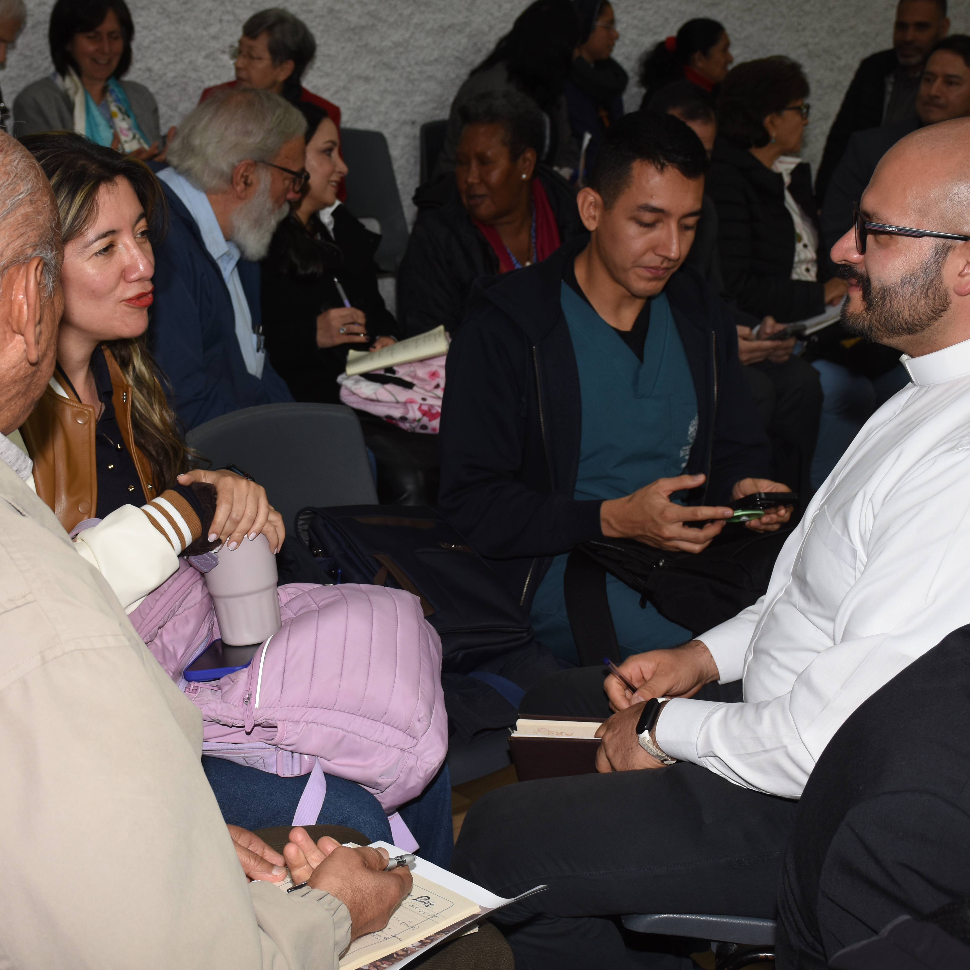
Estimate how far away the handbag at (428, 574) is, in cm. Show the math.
Endpoints: (309, 507), (494, 658)
Actual span ≈ 32.9 cm
Apparent span = √((494 − 309)² + (658 − 507)²) = 239 px
Focal length ≈ 1810 px
Distance from the camera = focal length × actual span / apparent span = 1810 × 32.9 / 239 = 249.2 cm
